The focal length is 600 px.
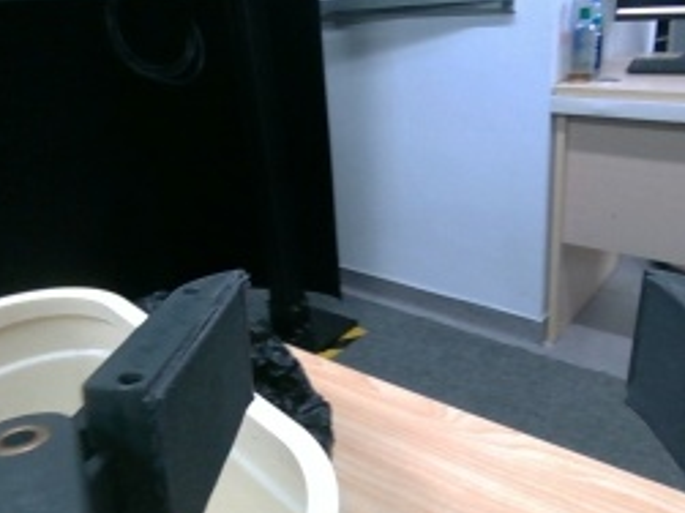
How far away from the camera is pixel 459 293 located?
72.05 inches

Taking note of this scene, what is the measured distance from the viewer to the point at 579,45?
137.4cm

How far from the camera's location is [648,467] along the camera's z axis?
3.971 feet

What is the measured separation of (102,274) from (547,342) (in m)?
1.23

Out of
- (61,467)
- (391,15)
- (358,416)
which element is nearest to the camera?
(61,467)

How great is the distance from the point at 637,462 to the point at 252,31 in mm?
1368

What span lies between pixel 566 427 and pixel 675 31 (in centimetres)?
135.6

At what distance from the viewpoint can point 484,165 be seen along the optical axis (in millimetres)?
1589

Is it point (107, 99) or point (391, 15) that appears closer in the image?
point (107, 99)

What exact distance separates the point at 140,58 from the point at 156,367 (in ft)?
5.22

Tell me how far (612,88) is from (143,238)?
123.8 cm

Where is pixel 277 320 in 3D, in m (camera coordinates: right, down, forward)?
(-0.197, 0.199, 1.845)

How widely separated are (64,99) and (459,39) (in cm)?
95.0

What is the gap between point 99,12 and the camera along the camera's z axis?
1413 millimetres

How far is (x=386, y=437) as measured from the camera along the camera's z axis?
558 millimetres

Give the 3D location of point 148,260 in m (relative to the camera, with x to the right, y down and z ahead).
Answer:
(-0.522, 0.013, 1.660)

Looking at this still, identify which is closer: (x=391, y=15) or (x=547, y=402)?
(x=547, y=402)

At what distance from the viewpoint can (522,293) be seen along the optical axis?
5.478 feet

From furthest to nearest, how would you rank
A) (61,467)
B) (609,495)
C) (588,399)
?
(588,399) → (609,495) → (61,467)

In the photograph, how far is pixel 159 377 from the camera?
0.07 metres

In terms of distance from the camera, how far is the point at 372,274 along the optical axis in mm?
2027

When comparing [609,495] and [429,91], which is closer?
[609,495]

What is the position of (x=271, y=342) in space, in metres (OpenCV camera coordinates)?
(-0.052, 0.065, 0.450)
